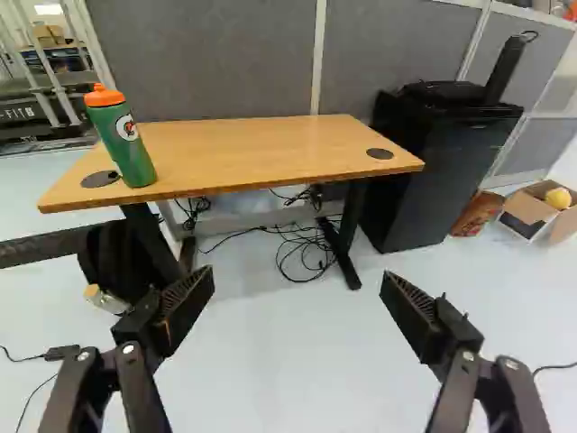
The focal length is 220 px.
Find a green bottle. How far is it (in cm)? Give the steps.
Pixel: (123, 145)
Endpoints: (104, 144), (136, 127)
Apparent size = sqrt((136 - 104)^2 + (144 - 127)^2) = 36 px
Real size: about 7.0 cm
Depth = focal length * real size / apparent size = 220 * 7.0 / 36 = 42.8 cm
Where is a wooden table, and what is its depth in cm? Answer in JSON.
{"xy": [261, 154], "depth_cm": 70.2}
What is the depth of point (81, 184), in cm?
51.9
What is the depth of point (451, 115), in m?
0.777
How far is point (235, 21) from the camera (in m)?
0.773
